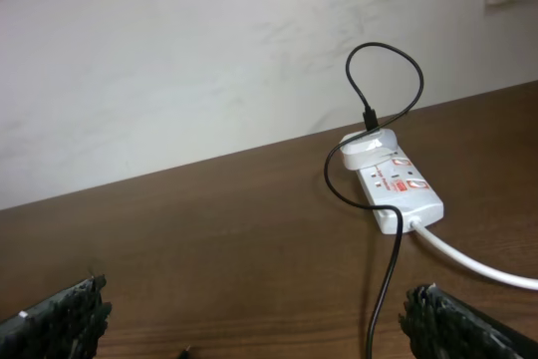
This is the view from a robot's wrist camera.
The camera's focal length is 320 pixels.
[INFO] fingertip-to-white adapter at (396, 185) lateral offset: 15.2 cm right
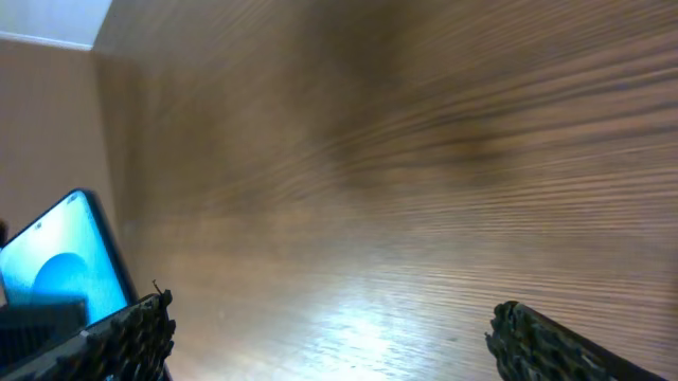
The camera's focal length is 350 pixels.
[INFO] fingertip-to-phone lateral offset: 15.2 cm left
